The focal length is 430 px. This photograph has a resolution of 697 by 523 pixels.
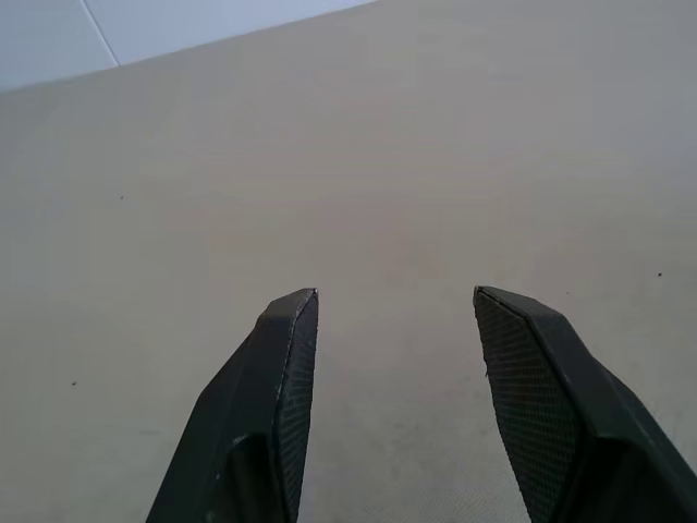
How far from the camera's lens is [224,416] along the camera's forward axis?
0.062 m

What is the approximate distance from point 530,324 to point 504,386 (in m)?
0.018

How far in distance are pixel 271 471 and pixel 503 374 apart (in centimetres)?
4.9

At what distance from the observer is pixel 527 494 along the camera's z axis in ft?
0.244

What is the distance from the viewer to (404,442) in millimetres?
103

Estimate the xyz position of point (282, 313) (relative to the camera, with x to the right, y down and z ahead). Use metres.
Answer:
(-0.012, 0.009, 0.080)

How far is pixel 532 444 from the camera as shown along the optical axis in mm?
73

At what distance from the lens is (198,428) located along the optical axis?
0.203ft

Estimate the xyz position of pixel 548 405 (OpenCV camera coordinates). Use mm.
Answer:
(31, 22, 67)

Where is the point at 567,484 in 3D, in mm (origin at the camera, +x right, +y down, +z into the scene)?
(32, 32, 63)

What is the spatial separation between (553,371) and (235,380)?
0.160ft

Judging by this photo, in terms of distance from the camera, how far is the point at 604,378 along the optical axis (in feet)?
0.207

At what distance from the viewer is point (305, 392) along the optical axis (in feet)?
0.265

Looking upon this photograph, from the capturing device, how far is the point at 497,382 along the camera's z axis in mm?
89

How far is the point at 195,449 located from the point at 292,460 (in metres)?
0.017

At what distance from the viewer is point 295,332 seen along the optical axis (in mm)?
77
